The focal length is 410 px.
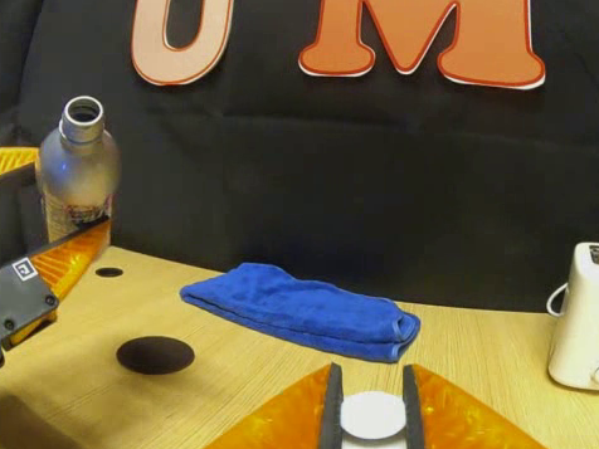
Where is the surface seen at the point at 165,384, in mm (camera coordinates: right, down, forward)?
(-158, 205, 411)

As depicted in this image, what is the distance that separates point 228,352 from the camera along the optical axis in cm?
49.9

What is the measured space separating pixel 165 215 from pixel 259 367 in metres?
0.471

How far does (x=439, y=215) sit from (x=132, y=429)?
0.522 m

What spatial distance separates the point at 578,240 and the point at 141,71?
87.1 cm

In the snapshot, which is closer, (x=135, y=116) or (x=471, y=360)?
(x=471, y=360)

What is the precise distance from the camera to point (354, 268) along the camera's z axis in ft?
2.225

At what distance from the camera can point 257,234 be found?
73.5cm

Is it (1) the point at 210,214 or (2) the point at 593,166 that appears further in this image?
(1) the point at 210,214

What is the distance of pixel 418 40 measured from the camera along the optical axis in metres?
0.512

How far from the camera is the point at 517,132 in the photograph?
19.46 inches

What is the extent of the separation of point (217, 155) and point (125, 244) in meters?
0.379

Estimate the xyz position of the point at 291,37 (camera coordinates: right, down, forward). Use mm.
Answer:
(-23, -342, 592)

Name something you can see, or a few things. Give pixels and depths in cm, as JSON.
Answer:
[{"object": "white teacup lid", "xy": [373, 416], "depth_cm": 11.8}, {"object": "dark round coaster", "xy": [155, 354], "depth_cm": 47.6}, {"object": "folded blue cloth", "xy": [307, 310], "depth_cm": 58.9}]

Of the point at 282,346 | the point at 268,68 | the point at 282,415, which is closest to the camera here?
the point at 282,415

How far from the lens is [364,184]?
0.622 meters

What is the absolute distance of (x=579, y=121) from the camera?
1.457 feet

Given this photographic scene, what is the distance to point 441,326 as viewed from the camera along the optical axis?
577mm
